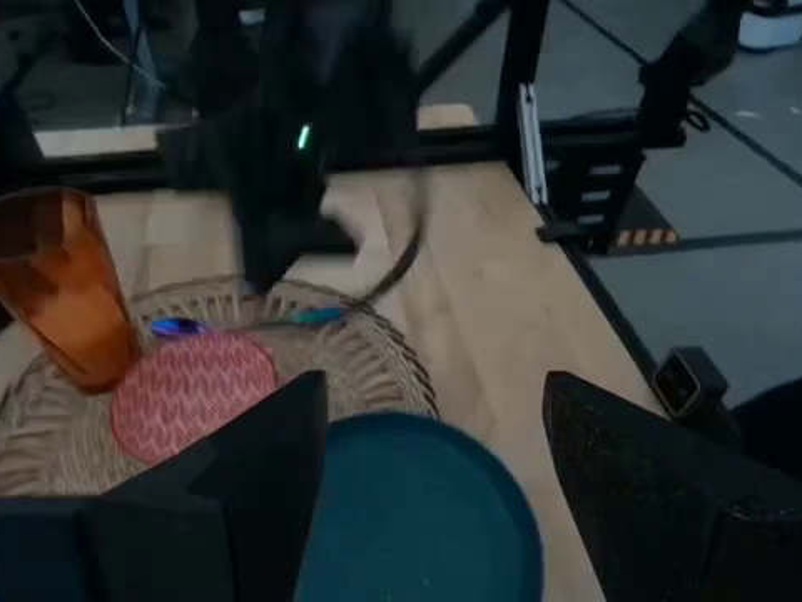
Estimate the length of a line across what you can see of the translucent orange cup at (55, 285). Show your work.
True size ≈ 8.3 cm
Edge pixels: (18, 319), (105, 243)
Apparent size = √((105 - 18)² + (319 - 243)²) = 116 px
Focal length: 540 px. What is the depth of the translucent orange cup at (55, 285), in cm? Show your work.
Distance from the camera = focal length · true size / apparent size = 540 · 8.3 / 116 = 38.6 cm
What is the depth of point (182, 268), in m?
0.592
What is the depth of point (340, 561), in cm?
36.6
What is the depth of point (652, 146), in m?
0.810
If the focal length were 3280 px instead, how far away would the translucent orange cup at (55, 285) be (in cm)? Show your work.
Distance from the camera = focal length · true size / apparent size = 3280 · 8.3 / 116 = 234.7 cm
